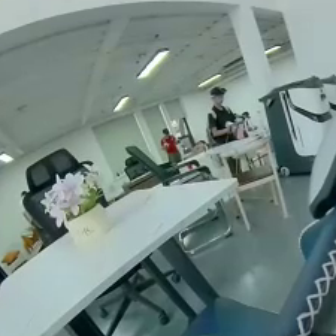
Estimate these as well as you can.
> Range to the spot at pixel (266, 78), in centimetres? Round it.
282
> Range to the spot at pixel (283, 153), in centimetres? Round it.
247
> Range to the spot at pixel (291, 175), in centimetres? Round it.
246
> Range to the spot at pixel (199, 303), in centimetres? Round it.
116
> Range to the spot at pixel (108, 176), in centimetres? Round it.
540
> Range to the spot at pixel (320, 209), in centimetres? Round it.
13
